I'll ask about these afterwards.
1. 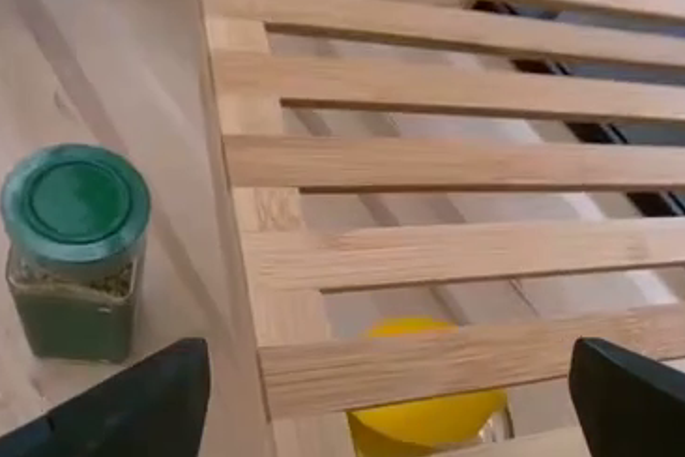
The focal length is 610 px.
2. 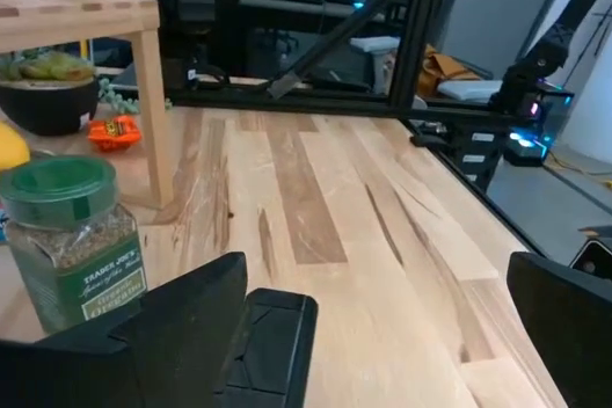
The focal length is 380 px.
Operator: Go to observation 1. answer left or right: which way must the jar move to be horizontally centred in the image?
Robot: right
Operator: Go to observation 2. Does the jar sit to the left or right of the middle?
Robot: left
